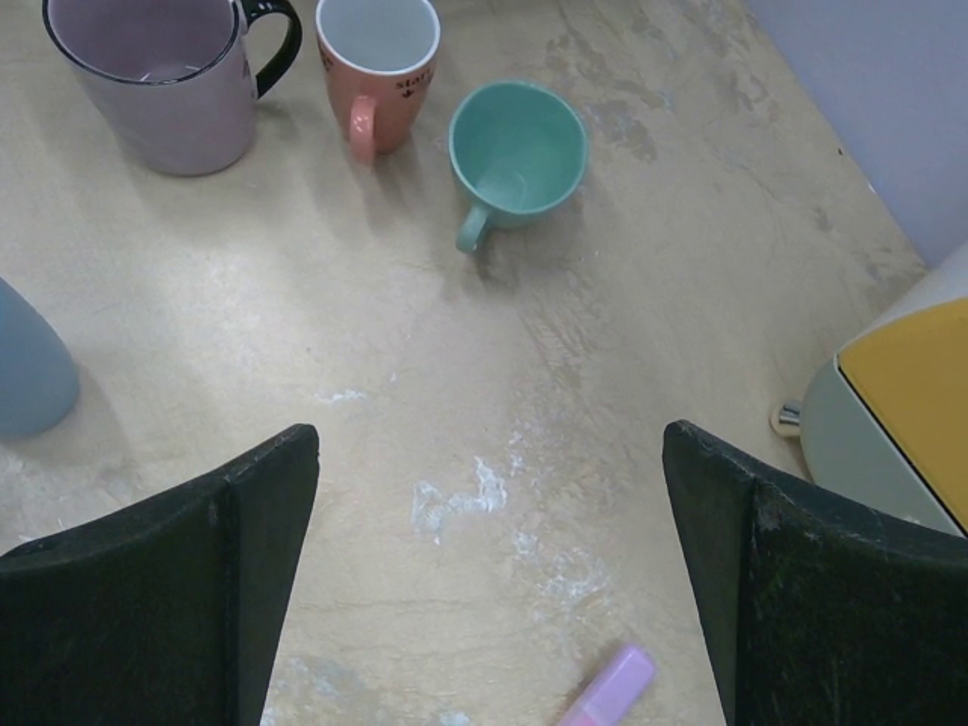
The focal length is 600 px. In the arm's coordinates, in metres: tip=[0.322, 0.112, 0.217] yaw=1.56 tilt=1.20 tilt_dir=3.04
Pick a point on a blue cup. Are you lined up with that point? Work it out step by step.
Blue cup: at (519, 139)
Spot straight below the gripper: (415, 503)
Gap right in the picture ~ 0.057 m
Gap up in the picture ~ 0.235 m
Picture right, in the arm's axes = (cos(yaw), sin(yaw)) = (cos(1.56), sin(1.56)) = (0.011, 1.000)
Picture up, in the arm's axes = (-sin(yaw), cos(yaw)) = (-1.000, 0.011)
Move = gap right * picture right + gap up * picture up = 0.057 * (0.011, 1.000) + 0.235 * (-1.000, 0.011) = (-0.234, 0.060) m
Goal = tip + move = (0.322, 0.112) + (-0.234, 0.060) = (0.088, 0.172) m
Distance to move = sqrt((-0.234)**2 + 0.060**2) = 0.242 m
Lined up (within 0.02 m)? 0.242 >= 0.02, so no
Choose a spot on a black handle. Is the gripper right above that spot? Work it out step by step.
Black handle: at (274, 74)
Spot straight below the gripper: (415, 503)
Gap right in the picture ~ -0.101 m
Gap up in the picture ~ 0.258 m
Picture right, in the arm's axes = (cos(yaw), sin(yaw)) = (cos(1.56), sin(1.56)) = (0.011, 1.000)
Picture up, in the arm's axes = (-sin(yaw), cos(yaw)) = (-1.000, 0.011)
Move = gap right * picture right + gap up * picture up = -0.101 * (0.011, 1.000) + 0.258 * (-1.000, 0.011) = (-0.259, -0.098) m
Goal = tip + move = (0.322, 0.112) + (-0.259, -0.098) = (0.063, 0.014) m
Distance to move = sqrt((-0.259)**2 + (-0.098)**2) = 0.277 m
Lined up (within 0.02 m)? 0.277 >= 0.02, so no
